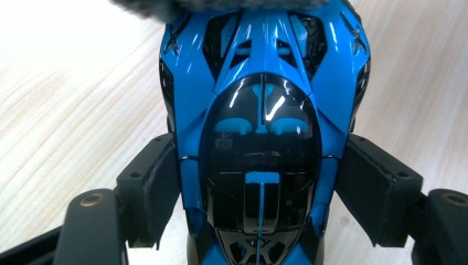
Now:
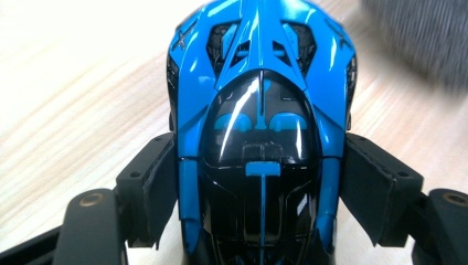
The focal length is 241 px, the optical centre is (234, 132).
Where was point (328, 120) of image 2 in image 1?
moved
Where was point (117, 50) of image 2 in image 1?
[74, 110]
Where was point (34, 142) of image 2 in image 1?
[14, 204]
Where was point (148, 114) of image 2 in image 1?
[108, 159]
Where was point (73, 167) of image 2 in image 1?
[51, 217]
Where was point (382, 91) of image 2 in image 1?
hidden
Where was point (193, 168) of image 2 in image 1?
moved
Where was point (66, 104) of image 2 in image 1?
[37, 165]
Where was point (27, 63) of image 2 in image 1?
out of view
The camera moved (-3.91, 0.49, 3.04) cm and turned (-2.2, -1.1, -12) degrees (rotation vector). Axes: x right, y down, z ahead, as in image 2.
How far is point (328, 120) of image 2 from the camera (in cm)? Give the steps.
In image 1: it moved, so can't triangulate
Estimated depth: about 7.8 cm
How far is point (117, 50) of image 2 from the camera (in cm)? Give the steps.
In image 1: (74, 110)
Lens distortion: small
Corrected for the turn = (74, 110) rotated by (2.2, 1.1, 12) degrees = (88, 69)
Shift in x = 88 - 117 = -29 px
Pixels from centre = 88 - 234 = -146 px
Depth = (focal length * move right - pixels from centre * move ahead) / shift = (241 * (-3.91) - (-146) * 3.04) / (-29) = (-942.31 - (-443.84)) / (-29) = -498.47 / (-29) = 17.2 cm
